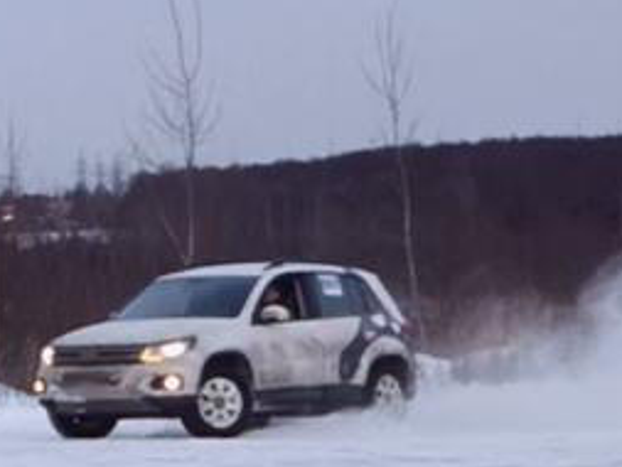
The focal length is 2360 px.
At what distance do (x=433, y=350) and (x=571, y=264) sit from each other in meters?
10.6

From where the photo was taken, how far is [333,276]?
2534 centimetres

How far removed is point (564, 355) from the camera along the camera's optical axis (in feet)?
112

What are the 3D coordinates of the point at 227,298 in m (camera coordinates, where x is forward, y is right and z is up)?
(24.53, -0.87, -0.68)

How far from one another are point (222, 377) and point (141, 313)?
1.63 meters

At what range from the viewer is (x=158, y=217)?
138ft

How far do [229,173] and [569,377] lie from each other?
52.1 ft

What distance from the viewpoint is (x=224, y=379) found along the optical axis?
2365 cm

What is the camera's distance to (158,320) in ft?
79.6

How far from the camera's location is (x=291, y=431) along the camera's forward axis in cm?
2505

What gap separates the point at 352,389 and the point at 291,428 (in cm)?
97

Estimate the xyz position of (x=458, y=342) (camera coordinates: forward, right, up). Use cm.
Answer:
(3702, 232, -172)

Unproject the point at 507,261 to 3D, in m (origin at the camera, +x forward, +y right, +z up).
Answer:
(46.98, 3.92, -0.56)

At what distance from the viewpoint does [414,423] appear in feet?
86.5

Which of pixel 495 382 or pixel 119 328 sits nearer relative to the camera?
pixel 119 328

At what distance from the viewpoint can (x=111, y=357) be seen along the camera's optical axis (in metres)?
23.5

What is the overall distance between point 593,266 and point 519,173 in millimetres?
26523

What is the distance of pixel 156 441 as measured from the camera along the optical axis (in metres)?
23.8

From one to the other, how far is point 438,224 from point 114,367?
27.8 m
